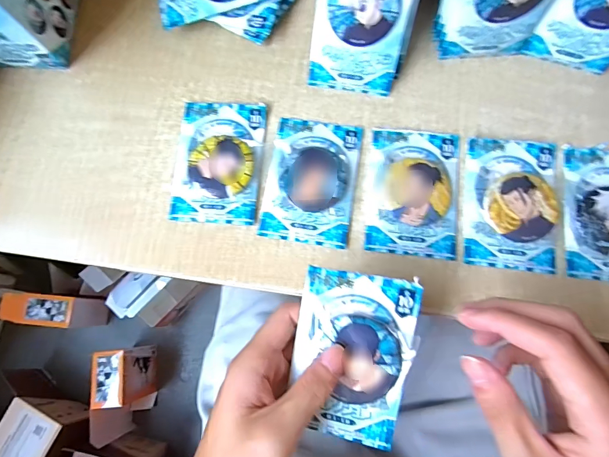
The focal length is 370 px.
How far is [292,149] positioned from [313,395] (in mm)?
187

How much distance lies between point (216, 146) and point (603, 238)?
0.305 metres

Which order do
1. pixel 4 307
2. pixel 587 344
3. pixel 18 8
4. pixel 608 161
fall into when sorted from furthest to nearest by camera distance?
pixel 4 307, pixel 608 161, pixel 18 8, pixel 587 344

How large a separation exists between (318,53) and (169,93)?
0.434ft

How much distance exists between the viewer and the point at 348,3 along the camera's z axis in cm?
28.3

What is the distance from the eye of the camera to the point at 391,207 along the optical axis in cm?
28.9

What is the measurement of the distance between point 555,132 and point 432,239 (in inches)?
5.49

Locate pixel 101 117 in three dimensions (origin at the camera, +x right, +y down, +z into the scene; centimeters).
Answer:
(-17.6, -9.7, 31.7)

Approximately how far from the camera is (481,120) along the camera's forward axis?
0.315 m

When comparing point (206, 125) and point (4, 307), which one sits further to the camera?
point (4, 307)

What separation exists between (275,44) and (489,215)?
23.3 centimetres

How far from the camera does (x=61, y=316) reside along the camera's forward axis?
857 millimetres

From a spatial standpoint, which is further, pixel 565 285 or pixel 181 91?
pixel 181 91

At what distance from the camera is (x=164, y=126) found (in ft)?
1.042

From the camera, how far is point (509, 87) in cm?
32.1

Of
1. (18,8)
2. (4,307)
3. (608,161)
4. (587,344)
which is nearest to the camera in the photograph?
(587,344)

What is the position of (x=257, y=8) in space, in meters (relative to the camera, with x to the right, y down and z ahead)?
(-0.041, -0.190, 0.322)

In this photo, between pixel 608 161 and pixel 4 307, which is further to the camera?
pixel 4 307

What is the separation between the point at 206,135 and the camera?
30.9cm

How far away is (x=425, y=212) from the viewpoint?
289 mm

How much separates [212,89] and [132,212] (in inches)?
4.99

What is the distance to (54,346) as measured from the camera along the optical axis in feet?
3.342

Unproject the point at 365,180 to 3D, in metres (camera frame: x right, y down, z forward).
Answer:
(0.049, -0.039, 0.302)
